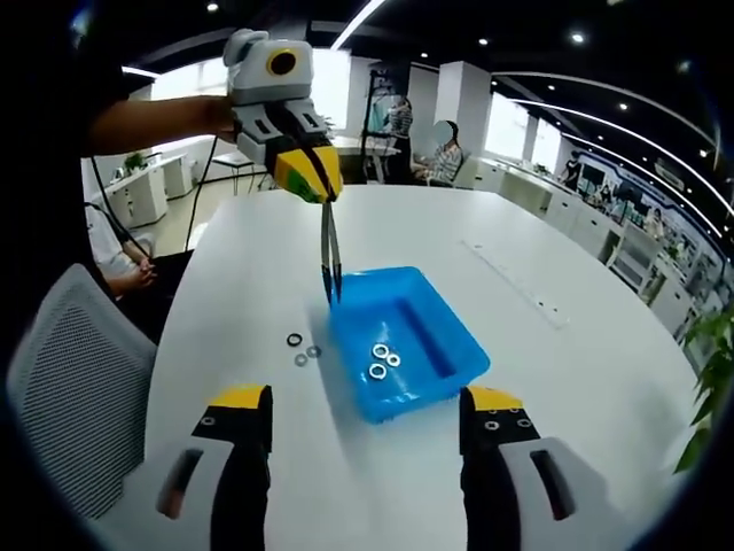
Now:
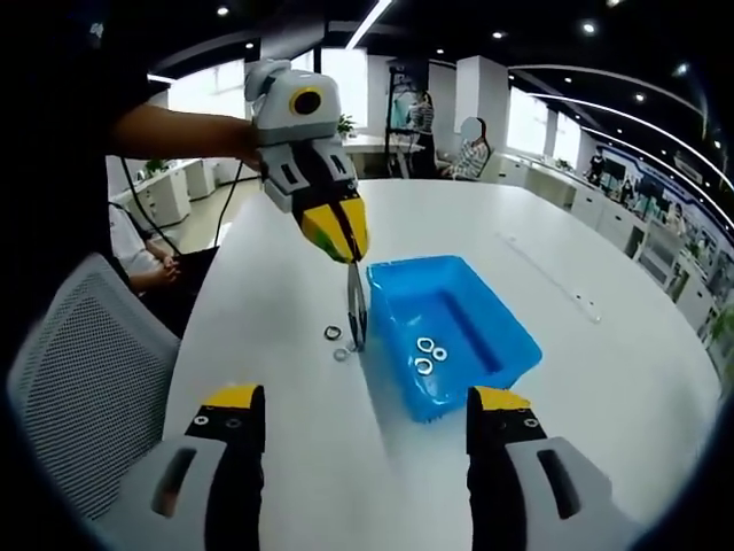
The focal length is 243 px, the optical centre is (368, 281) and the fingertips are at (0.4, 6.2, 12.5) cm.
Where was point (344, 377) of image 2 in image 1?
[304, 380]
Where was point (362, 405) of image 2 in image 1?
[321, 408]
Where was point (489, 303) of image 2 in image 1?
[442, 313]
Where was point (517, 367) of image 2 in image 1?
[468, 373]
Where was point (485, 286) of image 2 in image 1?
[439, 297]
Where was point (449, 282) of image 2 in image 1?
[406, 293]
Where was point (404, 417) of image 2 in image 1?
[357, 418]
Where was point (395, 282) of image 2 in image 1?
[355, 292]
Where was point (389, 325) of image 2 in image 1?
[346, 332]
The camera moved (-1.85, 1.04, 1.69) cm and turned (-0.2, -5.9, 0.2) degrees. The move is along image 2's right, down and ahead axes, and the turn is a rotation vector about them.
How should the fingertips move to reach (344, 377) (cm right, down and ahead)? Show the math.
In image 1: (304, 380)
Lens distortion: too large to triangulate
Depth ≈ 21.2 cm
Right of the camera ≈ -2.2 cm
Down from the camera ≈ 8.8 cm
From the fingertips = (right, down, depth) − fingertips = (-2.2, 8.8, 21.2) − (0.4, 6.2, 12.5) = (-2.6, 2.6, 8.7) cm
Between the fingers? no
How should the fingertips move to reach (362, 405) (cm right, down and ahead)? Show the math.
In image 1: (321, 408)
Lens distortion: too large to triangulate
Depth ≈ 18.9 cm
Right of the camera ≈ -0.4 cm
Down from the camera ≈ 10.7 cm
From the fingertips = (right, down, depth) − fingertips = (-0.4, 10.7, 18.9) − (0.4, 6.2, 12.5) = (-0.8, 4.5, 6.4) cm
Between the fingers? no
